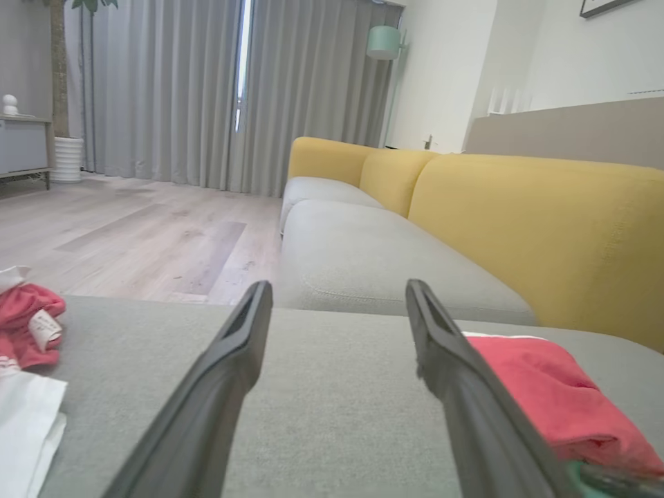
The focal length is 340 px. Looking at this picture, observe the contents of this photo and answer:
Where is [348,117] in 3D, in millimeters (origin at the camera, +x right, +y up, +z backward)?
(173, 1383, -3620)

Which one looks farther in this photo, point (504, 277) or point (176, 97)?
point (176, 97)

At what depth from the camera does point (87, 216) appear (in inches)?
78.47

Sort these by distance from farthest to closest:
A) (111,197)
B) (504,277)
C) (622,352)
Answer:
(111,197), (504,277), (622,352)

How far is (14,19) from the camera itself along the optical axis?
2.331 meters

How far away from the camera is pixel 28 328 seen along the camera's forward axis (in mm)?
293

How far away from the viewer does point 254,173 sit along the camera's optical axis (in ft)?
11.937

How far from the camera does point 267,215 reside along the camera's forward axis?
2761 millimetres

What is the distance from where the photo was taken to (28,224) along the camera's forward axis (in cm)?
171.1

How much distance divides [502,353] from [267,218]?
2461 millimetres

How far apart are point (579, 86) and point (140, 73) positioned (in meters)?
3.563

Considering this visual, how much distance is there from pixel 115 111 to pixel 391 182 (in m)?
2.937

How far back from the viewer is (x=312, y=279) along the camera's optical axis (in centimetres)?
69.9

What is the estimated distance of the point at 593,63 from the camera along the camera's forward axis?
139.1 cm

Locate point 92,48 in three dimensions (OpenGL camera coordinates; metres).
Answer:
(-2.226, 1.871, -3.142)

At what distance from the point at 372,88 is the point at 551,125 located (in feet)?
8.618

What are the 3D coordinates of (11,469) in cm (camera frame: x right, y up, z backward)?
(-19.7, -13.6, -19.2)

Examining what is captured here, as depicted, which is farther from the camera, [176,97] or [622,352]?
[176,97]

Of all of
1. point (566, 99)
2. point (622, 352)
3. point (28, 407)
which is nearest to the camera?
point (28, 407)

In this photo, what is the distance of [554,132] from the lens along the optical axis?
4.121 feet

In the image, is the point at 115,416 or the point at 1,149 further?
the point at 1,149

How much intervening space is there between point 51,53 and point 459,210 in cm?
327.2

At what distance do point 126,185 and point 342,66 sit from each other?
237.0 centimetres
